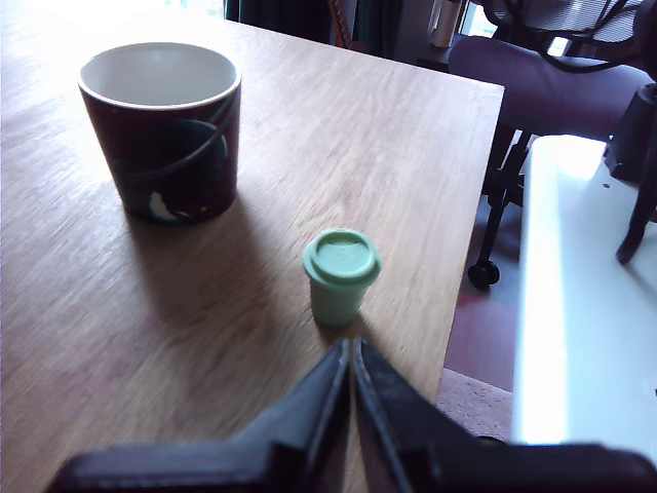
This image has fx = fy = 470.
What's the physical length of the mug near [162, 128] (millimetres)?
Roughly 105 millimetres.
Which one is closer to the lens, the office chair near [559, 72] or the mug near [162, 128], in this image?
The mug.
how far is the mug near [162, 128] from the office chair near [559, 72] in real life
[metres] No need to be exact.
Roughly 1.26 metres.
